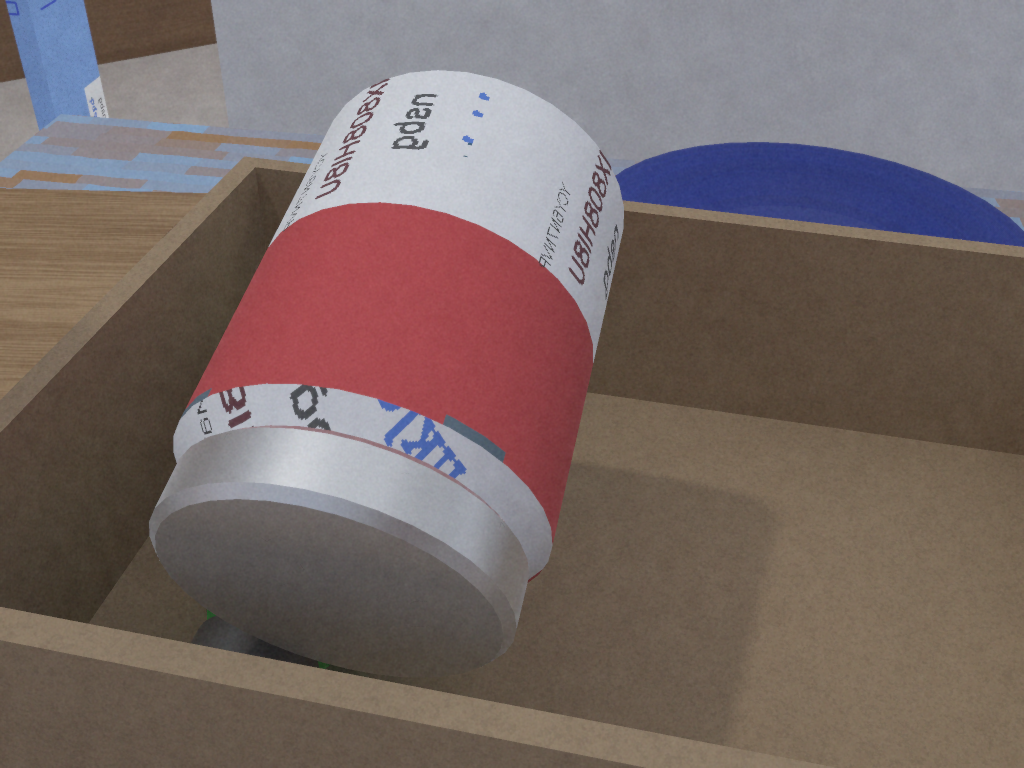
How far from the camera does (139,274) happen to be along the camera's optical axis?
0.287 meters

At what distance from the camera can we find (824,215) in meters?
0.480

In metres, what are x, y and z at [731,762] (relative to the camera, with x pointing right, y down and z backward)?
(0.036, 0.061, -0.169)

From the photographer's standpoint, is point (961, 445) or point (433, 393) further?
point (961, 445)

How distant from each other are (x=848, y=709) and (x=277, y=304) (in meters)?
0.176

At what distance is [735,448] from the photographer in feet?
1.134

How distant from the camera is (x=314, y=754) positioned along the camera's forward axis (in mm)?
186

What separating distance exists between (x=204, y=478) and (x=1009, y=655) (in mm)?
220

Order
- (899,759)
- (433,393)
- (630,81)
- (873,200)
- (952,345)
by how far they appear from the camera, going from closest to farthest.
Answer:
1. (433,393)
2. (899,759)
3. (952,345)
4. (873,200)
5. (630,81)

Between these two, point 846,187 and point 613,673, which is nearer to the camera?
point 613,673

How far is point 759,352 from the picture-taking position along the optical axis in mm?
344

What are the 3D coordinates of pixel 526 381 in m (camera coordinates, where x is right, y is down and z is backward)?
(0.003, 0.000, -0.192)

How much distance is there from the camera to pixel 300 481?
0.166 metres

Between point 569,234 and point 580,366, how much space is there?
0.091ft

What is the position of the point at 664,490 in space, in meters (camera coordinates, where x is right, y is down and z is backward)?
(0.048, 0.033, -0.328)

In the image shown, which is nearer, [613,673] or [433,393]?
[433,393]

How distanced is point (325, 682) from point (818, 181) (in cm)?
38.9

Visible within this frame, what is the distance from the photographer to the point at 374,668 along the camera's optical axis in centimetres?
21.5

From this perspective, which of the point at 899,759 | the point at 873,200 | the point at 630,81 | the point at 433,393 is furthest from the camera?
the point at 630,81

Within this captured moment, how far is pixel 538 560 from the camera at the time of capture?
20.1 centimetres

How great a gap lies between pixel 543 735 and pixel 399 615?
0.035 meters

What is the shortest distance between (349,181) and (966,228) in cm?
33.6

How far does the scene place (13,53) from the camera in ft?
9.515
